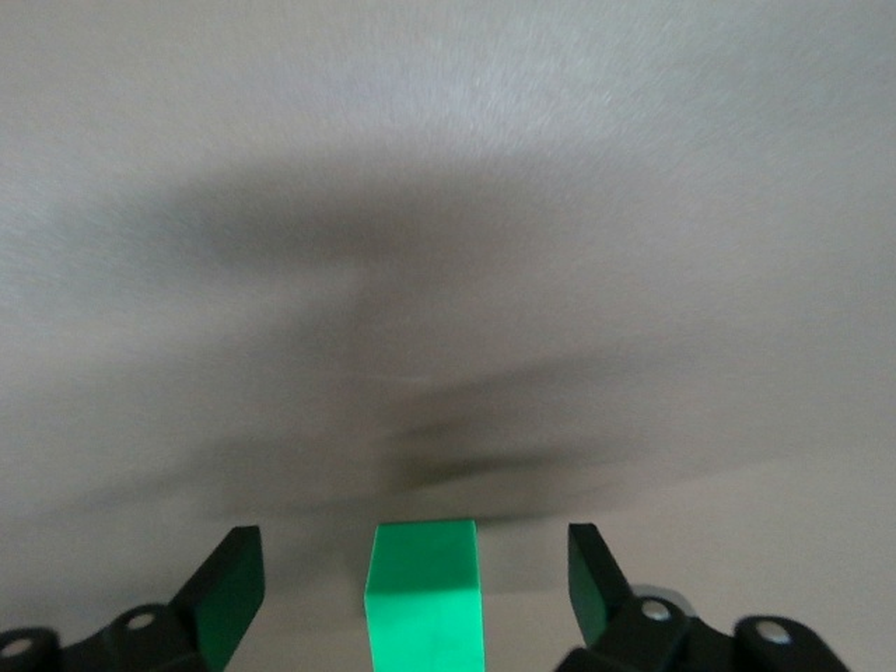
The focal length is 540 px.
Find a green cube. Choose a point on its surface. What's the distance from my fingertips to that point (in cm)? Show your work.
Where the fingertips would meet: pixel (415, 535), depth ≈ 16.4 cm
Green cube: pixel (424, 591), depth ≈ 16.3 cm
Forward = object depth - fingertip depth = 16.3 - 16.4 = -0.1 cm
Right of the fingertips ≈ 0.3 cm
Down from the fingertips ≈ 1.7 cm
Straight-line distance = √(forward² + right² + down²) = √((-0.1)² + 0.3² + 1.7²) = 1.7 cm
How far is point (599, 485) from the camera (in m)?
0.19
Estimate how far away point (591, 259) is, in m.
0.16
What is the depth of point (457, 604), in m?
0.16
